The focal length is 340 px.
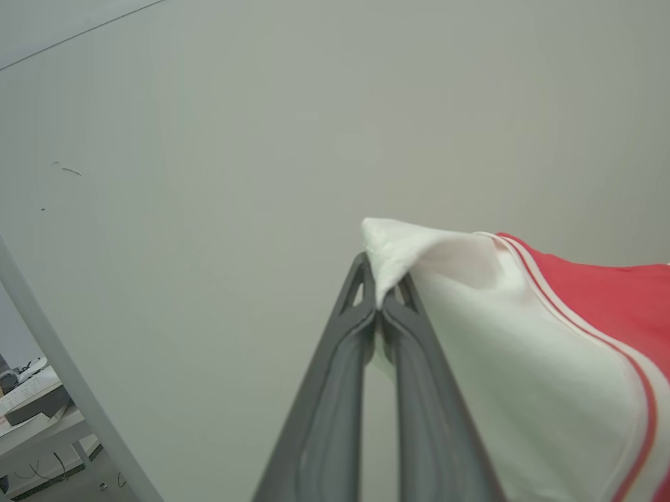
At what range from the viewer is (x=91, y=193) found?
45.3 cm

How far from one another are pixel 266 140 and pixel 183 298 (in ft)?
0.78

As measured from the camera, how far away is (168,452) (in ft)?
1.66

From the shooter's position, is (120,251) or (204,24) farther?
(120,251)

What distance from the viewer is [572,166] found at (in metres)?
0.45

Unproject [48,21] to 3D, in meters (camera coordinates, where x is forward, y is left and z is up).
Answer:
(0.419, 0.357, 0.285)

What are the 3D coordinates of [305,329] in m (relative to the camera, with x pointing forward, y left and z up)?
(0.478, 0.040, -0.108)

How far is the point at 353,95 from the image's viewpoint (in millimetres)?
425

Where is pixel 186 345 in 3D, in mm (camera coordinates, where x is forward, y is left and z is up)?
(483, 202, -129)

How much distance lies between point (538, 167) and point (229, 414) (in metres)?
0.56

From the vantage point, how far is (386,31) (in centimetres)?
41.2

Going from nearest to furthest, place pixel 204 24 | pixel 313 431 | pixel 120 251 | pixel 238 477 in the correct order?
1. pixel 313 431
2. pixel 204 24
3. pixel 120 251
4. pixel 238 477

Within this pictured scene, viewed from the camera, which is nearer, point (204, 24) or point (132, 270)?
point (204, 24)

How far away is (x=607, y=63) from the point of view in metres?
0.42

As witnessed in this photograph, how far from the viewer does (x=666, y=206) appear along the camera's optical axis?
45.6 centimetres

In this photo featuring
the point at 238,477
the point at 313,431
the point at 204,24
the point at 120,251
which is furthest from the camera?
the point at 238,477

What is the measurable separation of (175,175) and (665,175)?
27.39 inches

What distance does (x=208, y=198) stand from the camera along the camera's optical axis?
45.1 centimetres

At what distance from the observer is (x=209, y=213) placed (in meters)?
0.45

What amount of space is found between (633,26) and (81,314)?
86.4 cm

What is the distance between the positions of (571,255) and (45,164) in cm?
72.7

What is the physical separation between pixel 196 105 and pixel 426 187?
314mm
